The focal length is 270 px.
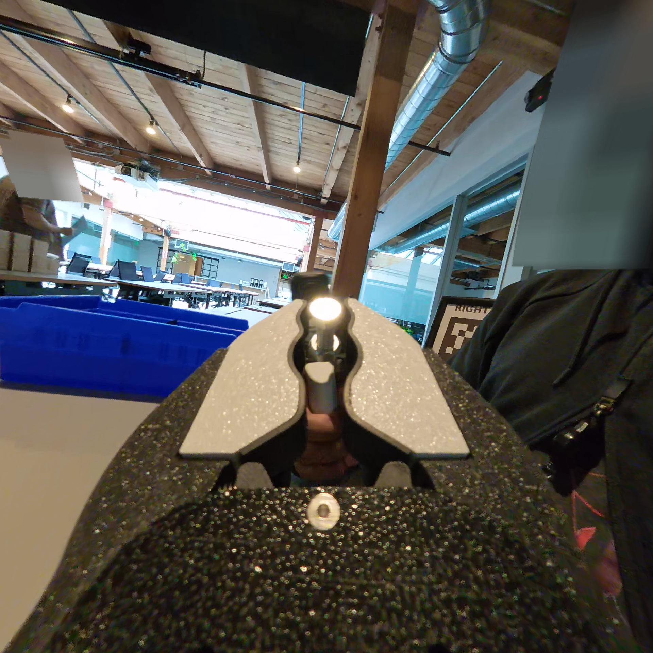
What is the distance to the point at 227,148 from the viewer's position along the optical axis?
4977 millimetres

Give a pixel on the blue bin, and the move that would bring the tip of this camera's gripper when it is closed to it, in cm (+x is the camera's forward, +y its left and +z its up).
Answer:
(106, 346), offset (20.3, 27.9, -3.4)

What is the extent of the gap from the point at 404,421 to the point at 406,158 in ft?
15.853

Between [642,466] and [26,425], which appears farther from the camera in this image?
[26,425]

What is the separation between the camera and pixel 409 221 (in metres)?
4.179

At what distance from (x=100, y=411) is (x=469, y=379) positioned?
17.91 inches

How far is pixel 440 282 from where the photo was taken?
10.977 ft

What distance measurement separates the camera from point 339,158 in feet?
14.201

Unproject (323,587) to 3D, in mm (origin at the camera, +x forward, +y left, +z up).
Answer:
(41, 0, -39)

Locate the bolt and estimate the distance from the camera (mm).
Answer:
(325, 311), 123 mm

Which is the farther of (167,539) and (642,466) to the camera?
(642,466)

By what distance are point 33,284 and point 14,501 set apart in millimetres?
2954

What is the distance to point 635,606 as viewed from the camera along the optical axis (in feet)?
0.462

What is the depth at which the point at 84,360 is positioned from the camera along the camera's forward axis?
347 millimetres

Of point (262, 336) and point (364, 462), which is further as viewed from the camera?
point (262, 336)

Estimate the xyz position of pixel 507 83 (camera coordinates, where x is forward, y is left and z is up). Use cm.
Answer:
(252.3, -166.8, 224.1)

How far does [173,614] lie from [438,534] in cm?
4.2

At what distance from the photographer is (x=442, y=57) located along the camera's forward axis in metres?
1.811

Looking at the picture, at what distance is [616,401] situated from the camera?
190mm
